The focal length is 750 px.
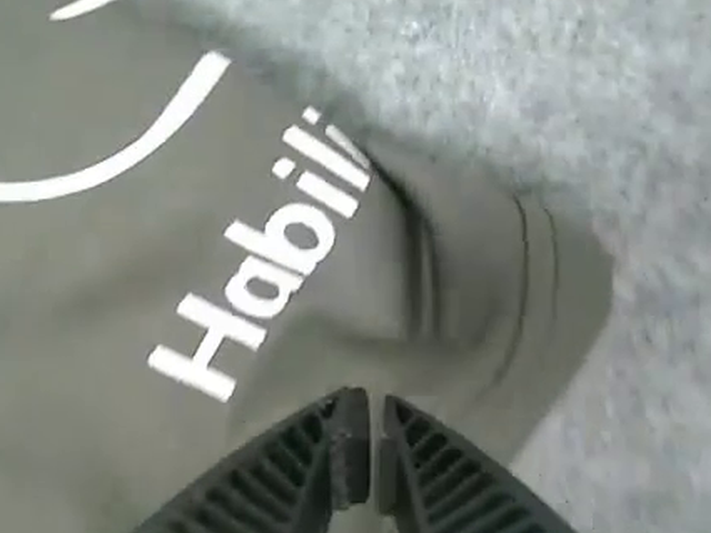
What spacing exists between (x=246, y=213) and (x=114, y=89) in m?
0.04

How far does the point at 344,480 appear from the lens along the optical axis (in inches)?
4.83

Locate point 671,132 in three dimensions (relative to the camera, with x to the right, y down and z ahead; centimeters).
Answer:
(7.3, -3.1, 16.9)

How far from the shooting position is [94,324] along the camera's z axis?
0.542 feet

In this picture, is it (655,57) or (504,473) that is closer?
(504,473)

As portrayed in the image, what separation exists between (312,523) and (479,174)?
89 mm

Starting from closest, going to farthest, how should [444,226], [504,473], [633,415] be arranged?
[504,473] < [444,226] < [633,415]

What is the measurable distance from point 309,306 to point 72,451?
0.06 metres

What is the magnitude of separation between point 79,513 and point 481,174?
4.61 inches

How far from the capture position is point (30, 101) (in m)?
0.16

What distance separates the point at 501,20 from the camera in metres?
0.16

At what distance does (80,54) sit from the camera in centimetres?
15.4

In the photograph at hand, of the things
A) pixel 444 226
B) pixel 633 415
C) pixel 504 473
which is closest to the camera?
pixel 504 473

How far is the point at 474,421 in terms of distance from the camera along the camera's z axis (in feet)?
0.56

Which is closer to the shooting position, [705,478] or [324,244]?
[324,244]

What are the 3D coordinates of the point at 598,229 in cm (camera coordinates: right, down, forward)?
(5.7, -0.9, 17.2)

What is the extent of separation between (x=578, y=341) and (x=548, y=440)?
2.6 centimetres

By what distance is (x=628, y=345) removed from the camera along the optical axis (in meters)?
0.18

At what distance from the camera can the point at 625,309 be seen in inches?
6.92

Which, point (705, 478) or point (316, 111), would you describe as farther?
point (705, 478)

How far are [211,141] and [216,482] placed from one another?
0.08m

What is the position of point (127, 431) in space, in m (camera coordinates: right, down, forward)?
(-0.050, 0.036, 0.169)

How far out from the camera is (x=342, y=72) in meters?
0.17
